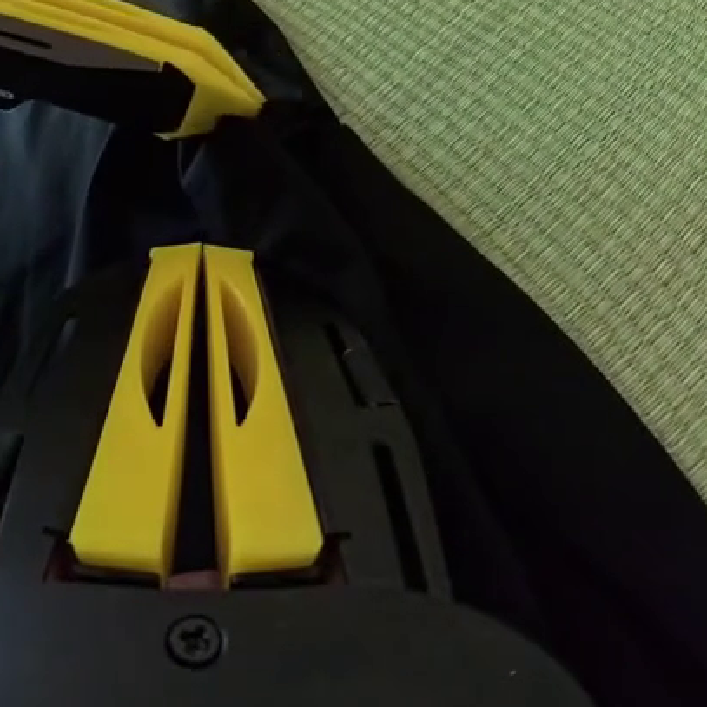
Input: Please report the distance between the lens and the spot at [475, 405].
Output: 146 millimetres
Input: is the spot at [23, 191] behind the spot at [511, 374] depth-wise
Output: yep
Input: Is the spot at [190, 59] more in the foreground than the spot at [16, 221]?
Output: yep
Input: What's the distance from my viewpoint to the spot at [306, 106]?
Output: 175 millimetres
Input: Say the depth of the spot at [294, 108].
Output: 173 millimetres
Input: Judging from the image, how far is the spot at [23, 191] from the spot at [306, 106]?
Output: 152 millimetres
